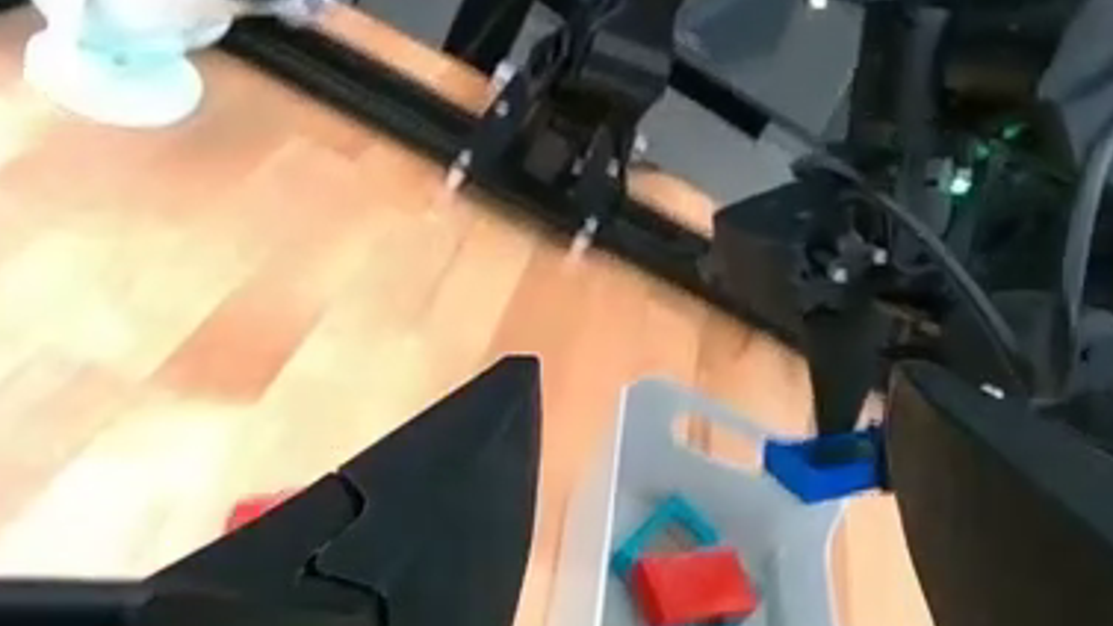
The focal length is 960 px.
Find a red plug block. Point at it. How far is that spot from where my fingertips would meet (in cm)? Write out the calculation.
Where the fingertips would meet: pixel (711, 398), depth: about 11.0 cm
Red plug block: pixel (689, 586), depth: about 48.2 cm
Forward = object depth - fingertip depth = 48.2 - 11.0 = 37.2 cm
Right of the fingertips: about 2.4 cm
Down from the fingertips: about 16.0 cm
Distance = sqrt(forward^2 + right^2 + down^2) = sqrt(37.2^2 + 2.4^2 + 16.0^2) = 40.6 cm
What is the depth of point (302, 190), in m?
0.636
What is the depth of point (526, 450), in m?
0.095
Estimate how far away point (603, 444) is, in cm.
50.9
